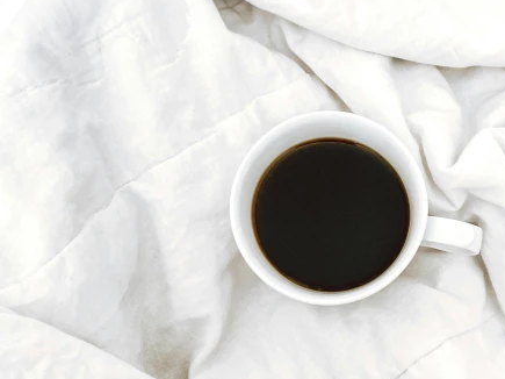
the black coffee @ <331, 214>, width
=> 75 millimeters
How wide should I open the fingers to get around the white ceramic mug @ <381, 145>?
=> 89 millimeters
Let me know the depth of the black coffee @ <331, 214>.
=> 529 millimeters
